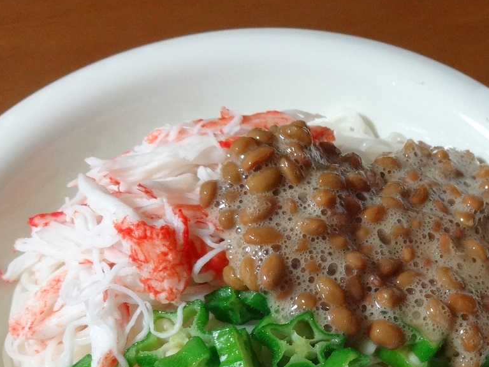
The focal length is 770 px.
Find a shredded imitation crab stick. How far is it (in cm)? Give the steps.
Pixel: (129, 241)
Endpoints: (17, 356), (264, 112)
Size in the image = sqrt((264 - 17)^2 + (356 - 112)^2) = 347 px
Physical size ≈ 9.8 cm
Distance = focal length * physical size / size in the image = 770 * 9.8 / 347 = 21.7 cm
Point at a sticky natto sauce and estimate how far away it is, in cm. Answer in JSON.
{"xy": [396, 247], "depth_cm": 21.3}
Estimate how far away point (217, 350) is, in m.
0.195
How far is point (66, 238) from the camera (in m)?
0.221
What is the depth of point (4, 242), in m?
0.234
